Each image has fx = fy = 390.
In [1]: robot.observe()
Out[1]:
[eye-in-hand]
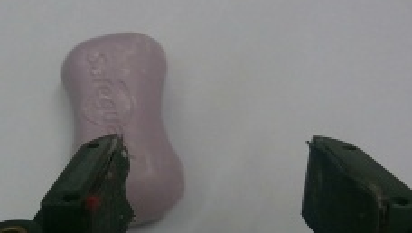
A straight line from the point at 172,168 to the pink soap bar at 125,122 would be 2.8 centimetres long.
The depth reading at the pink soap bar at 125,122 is 16.1 centimetres.
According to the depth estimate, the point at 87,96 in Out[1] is 16.8 centimetres from the camera.
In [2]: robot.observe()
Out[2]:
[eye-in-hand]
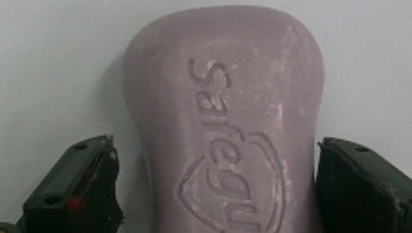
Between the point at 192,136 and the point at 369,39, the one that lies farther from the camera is the point at 369,39.
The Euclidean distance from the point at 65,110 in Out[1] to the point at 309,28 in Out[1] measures 13.6 centimetres.
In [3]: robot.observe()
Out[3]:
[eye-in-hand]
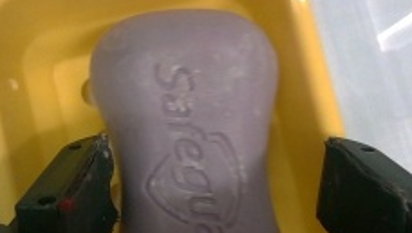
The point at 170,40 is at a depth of 8.9 centimetres.
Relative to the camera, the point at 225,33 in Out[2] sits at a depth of 8.8 centimetres.
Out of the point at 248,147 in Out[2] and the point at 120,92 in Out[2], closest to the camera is the point at 248,147 in Out[2].
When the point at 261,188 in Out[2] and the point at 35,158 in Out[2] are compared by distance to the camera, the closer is the point at 261,188 in Out[2].
